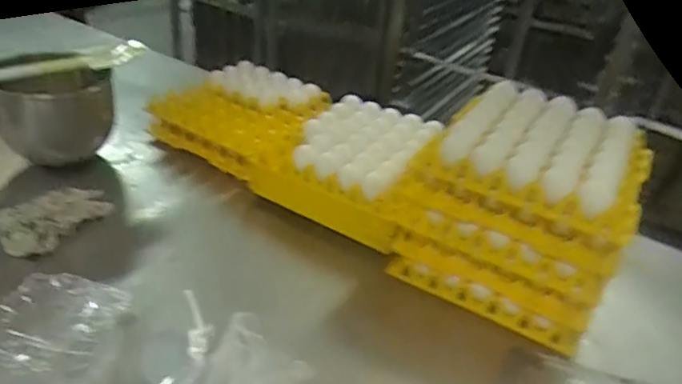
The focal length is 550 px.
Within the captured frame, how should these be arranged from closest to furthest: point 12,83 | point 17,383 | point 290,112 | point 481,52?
point 17,383 < point 12,83 < point 290,112 < point 481,52

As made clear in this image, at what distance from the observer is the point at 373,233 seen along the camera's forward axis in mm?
934

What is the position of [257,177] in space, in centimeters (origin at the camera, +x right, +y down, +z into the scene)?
(-15.3, -2.7, 100.4)

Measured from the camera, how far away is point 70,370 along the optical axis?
0.670 m

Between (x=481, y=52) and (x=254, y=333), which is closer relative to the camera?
(x=254, y=333)

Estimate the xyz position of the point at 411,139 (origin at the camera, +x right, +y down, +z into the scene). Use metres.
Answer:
(0.137, -0.101, 1.062)

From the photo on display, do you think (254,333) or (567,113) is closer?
(254,333)

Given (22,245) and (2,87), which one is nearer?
(22,245)

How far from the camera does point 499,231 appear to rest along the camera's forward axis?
2.496 feet

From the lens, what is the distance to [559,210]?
2.270ft

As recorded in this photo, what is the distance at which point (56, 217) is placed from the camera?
2.925 ft

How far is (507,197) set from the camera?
733 millimetres

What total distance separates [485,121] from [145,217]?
0.609 meters

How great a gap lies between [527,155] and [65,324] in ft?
2.097

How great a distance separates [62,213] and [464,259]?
0.644 m

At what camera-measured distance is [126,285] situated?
80.9 centimetres

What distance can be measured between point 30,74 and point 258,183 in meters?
0.480

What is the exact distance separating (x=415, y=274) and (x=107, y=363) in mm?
446

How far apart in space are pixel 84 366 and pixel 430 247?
0.487m

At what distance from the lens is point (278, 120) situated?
3.956 ft

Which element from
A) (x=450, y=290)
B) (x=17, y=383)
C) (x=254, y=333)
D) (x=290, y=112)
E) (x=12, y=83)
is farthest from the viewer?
(x=290, y=112)

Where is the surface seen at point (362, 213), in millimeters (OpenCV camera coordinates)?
(35, 35, 912)

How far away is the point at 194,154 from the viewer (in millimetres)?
1134
